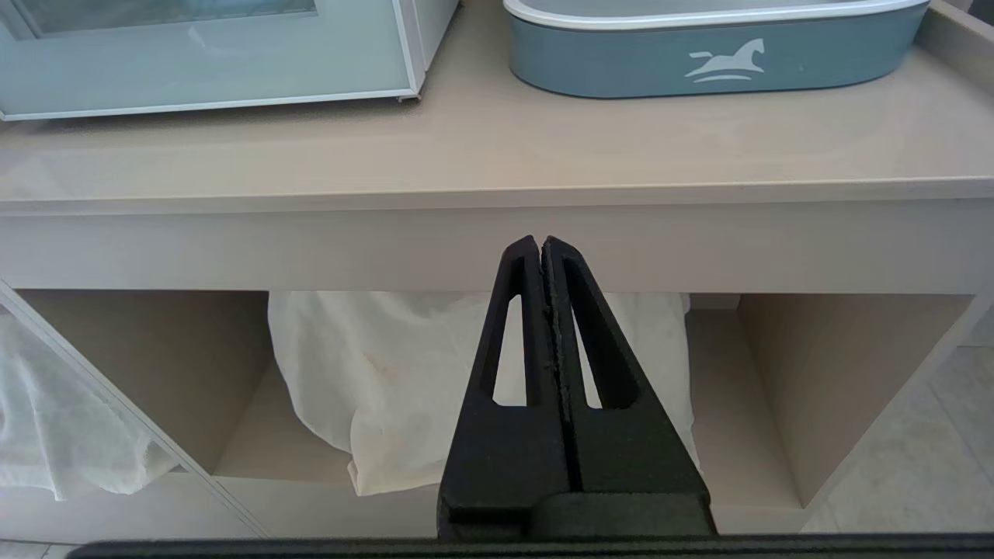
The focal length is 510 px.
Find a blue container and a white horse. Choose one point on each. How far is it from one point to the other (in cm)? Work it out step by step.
Blue container: pixel (606, 49), depth ≈ 37.5 cm
White horse: pixel (723, 63), depth ≈ 37.3 cm
Offset in the image plane ≈ 8.8 cm
Depth offset = 37.5 − 37.3 = 0.2 cm
Distance = √(offset in the image plane² + depth offset²) = √(8.8² + 0.2²) = 8.8 cm
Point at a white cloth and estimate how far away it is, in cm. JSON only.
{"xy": [374, 348], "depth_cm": 61.7}
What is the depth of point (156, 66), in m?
0.402
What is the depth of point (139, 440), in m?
0.739
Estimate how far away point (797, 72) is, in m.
0.376
